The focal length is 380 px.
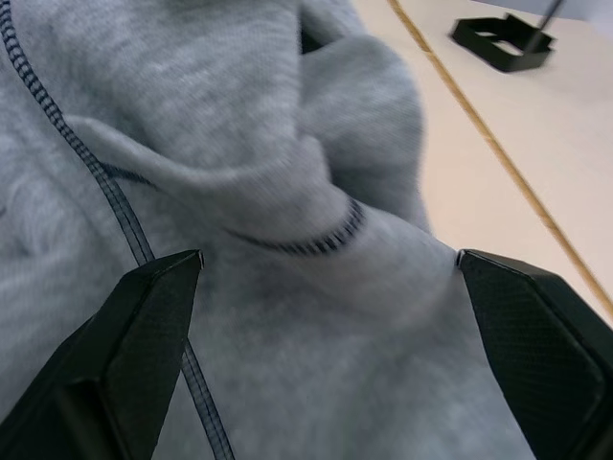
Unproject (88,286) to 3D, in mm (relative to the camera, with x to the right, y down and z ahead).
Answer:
(-55, 15, 97)

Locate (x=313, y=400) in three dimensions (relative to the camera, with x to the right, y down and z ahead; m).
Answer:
(0.003, 0.048, 0.106)

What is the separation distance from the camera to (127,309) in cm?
6.7

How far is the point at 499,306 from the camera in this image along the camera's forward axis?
8.4 cm

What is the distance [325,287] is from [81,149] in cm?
7.5

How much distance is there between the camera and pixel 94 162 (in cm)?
10.1

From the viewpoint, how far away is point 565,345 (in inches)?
2.47

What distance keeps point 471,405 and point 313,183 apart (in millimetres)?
73

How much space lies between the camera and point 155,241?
101 millimetres

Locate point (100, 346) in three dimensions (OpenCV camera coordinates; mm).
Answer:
(-32, 19, 60)

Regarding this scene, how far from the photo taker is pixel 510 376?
0.258 feet

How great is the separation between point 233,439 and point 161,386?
0.040 m

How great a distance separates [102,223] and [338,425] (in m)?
0.085

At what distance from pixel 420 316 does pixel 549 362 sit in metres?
0.036

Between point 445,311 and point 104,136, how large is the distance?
9.8 cm

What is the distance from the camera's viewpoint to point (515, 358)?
76mm

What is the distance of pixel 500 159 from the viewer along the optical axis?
28.1cm

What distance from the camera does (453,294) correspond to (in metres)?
0.100
